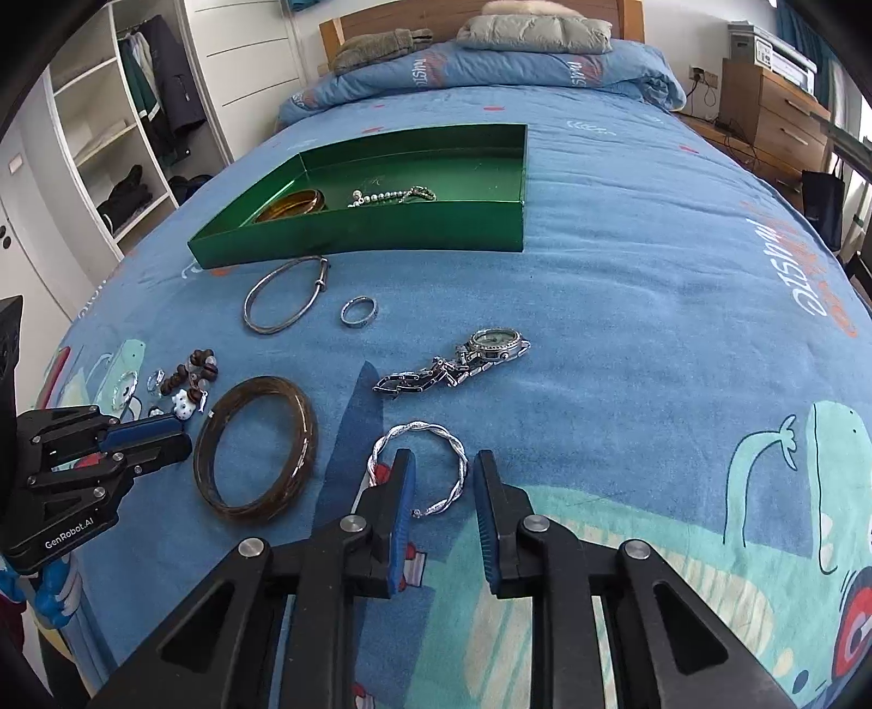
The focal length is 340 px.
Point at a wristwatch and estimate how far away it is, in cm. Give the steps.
Position in the image: (495, 346)
Opposite edges: (387, 395), (520, 333)
Size in the image = sqrt((520 - 387)**2 + (395 - 333)**2) = 147 px
Physical size ~ 6.6 cm
Distance from the camera = focal length * physical size / size in the image = 340 * 6.6 / 147 = 15.3 cm
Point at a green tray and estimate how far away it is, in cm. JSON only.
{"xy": [473, 166], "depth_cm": 28.9}
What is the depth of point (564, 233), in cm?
20.4
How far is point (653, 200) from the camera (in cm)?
23.0
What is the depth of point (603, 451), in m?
0.117
